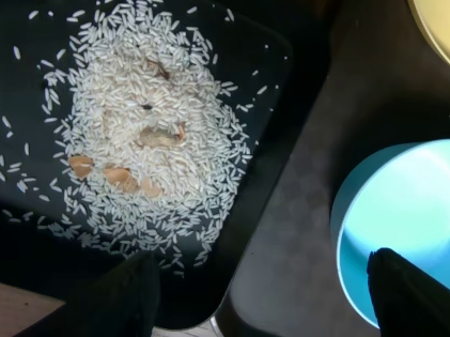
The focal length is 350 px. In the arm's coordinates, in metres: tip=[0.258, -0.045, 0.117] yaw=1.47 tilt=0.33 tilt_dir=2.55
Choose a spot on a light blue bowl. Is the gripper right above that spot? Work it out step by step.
Light blue bowl: pixel (433, 199)
Where the gripper would land: (228, 166)
Gap right in the image ≈ 0.140 m
Gap up in the image ≈ -0.026 m
Image right, in the arm's axes = (cos(yaw), sin(yaw)) = (cos(1.47), sin(1.47)) = (0.101, 0.995)
Image up, in the arm's axes = (-sin(yaw), cos(yaw)) = (-0.995, 0.101)
Move = gap right × image right + gap up × image up = 0.140 × (0.101, 0.995) + (-0.026) × (-0.995, 0.101) = (0.040, 0.137) m
New position = tip + move = (0.258, -0.045) + (0.040, 0.137) = (0.298, 0.092) m
Length of the move = √(0.040² + 0.137²) = 0.143 m
Lined up (within 0.02 m)? 0.143 ≥ 0.02, so no
